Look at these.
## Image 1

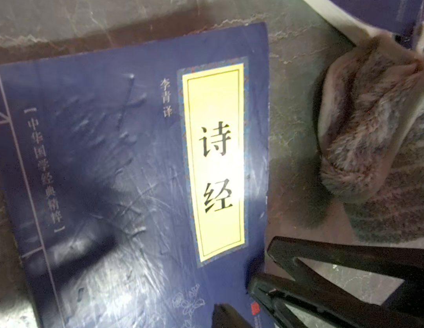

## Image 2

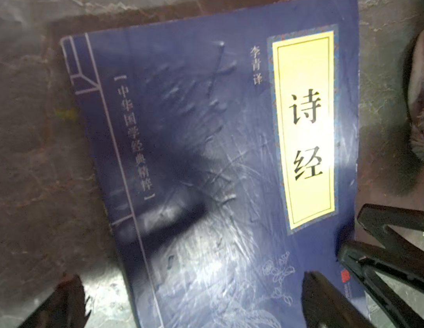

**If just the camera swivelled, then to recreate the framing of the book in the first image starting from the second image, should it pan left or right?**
right

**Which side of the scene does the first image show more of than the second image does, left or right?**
right

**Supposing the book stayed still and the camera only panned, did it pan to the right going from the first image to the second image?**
no

